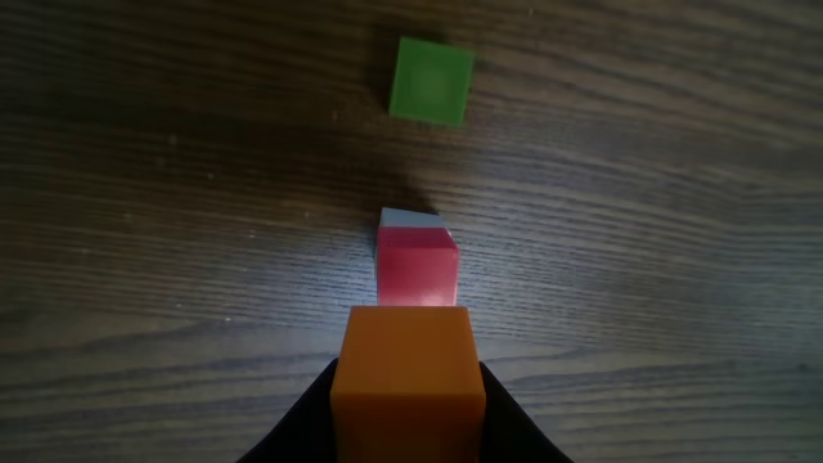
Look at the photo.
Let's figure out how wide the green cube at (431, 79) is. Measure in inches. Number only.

1.0

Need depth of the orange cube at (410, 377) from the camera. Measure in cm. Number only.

7.2

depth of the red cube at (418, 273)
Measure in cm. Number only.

13.7

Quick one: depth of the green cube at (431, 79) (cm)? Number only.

14.3

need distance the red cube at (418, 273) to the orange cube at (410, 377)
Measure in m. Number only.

0.066

